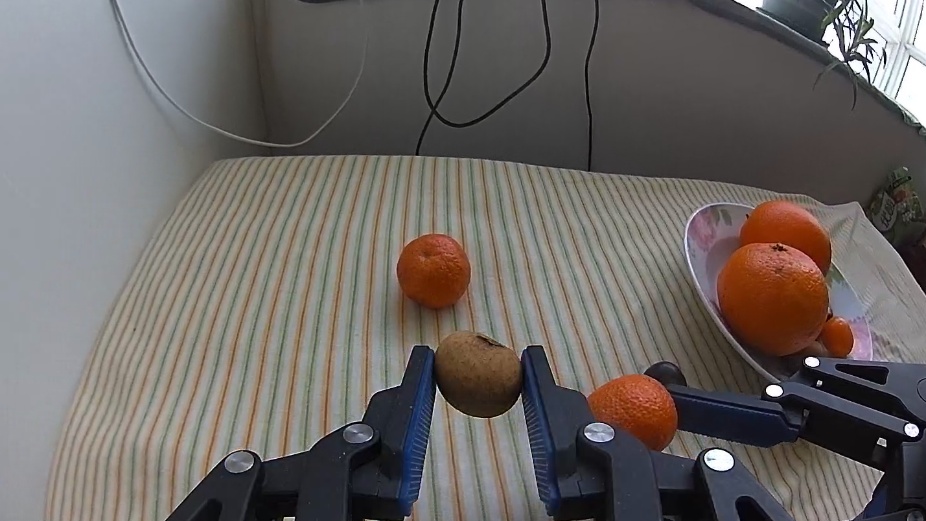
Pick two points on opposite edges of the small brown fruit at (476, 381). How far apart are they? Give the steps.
True size ≈ 2.4 cm
Edge pixels: (471, 416), (484, 336)
Size in the image = √((484 - 471)² + (416 - 336)²) = 81 px
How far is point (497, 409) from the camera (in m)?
0.11
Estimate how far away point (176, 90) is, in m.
0.23
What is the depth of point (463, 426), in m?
0.17
